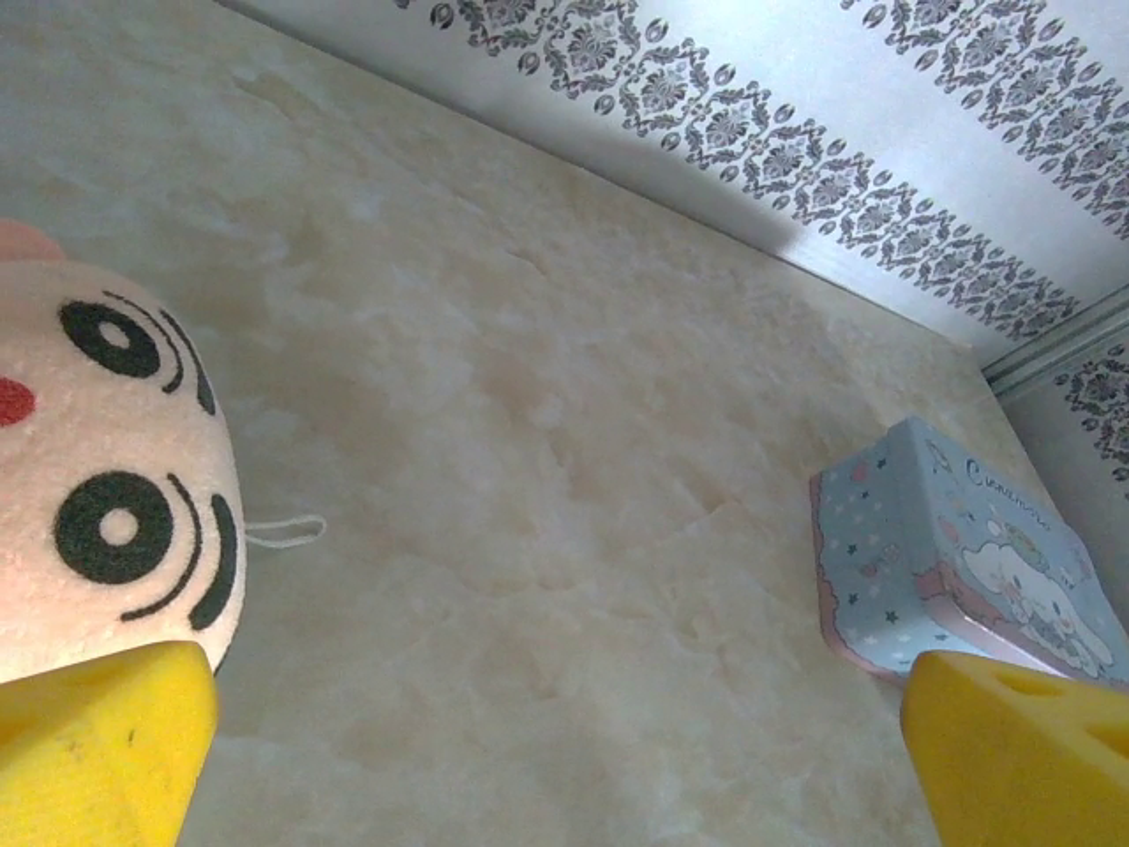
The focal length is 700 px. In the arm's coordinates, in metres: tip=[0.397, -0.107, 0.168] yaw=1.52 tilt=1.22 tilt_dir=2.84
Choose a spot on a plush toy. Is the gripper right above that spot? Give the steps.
Plush toy: pixel (106, 512)
Spot straight below the gripper: (249, 834)
Error right in the picture ≈ -0.062 m
Error up in the picture ≈ 0.039 m
Picture right, in the arm's axes = (cos(yaw), sin(yaw)) = (cos(1.52), sin(1.52)) = (0.051, 0.999)
Picture up, in the arm's axes = (-sin(yaw), cos(yaw)) = (-0.999, 0.051)
Move = error right × picture right + error up × picture up = -0.062 × (0.051, 0.999) + 0.039 × (-0.999, 0.051) = (-0.042, -0.060) m
New position = tip + move = (0.397, -0.107) + (-0.042, -0.060) = (0.355, -0.167) m
Distance to move = √((-0.042)² + (-0.060)²) = 0.073 m
Lined up (within 0.02 m)? 0.073 ≥ 0.02, so no
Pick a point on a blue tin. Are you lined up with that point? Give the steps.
Blue tin: pixel (962, 565)
Spot straight below the gripper: (249, 834)
Error right in the picture ≈ 0.288 m
Error up in the picture ≈ 0.134 m
Picture right, in the arm's axes = (cos(yaw), sin(yaw)) = (cos(1.52), sin(1.52)) = (0.051, 0.999)
Picture up, in the arm's axes = (-sin(yaw), cos(yaw)) = (-0.999, 0.051)
Move = error right × picture right + error up × picture up = 0.288 × (0.051, 0.999) + 0.134 × (-0.999, 0.051) = (-0.119, 0.295) m
New position = tip + move = (0.397, -0.107) + (-0.119, 0.295) = (0.278, 0.188) m
Distance to move = √((-0.119)² + 0.295²) = 0.318 m
Lined up (within 0.02 m)? 0.318 ≥ 0.02, so no
